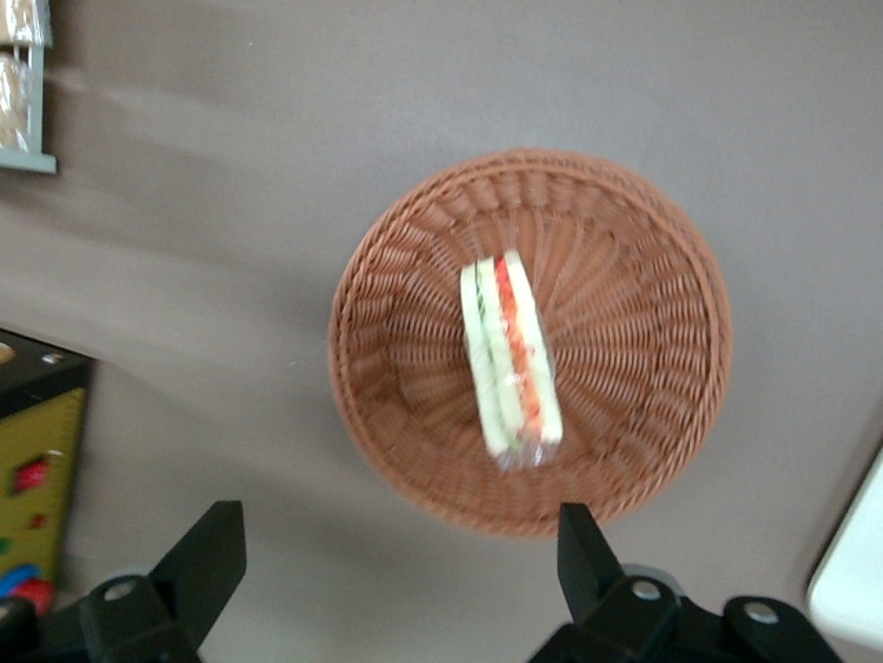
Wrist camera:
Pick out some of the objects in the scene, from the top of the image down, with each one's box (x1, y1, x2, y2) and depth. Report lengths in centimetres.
- brown wicker basket: [330, 149, 731, 536]; 42.0 cm
- plastic wrapped food: [461, 251, 563, 470]; 34.5 cm
- yellow black box: [0, 330, 94, 595]; 41.4 cm

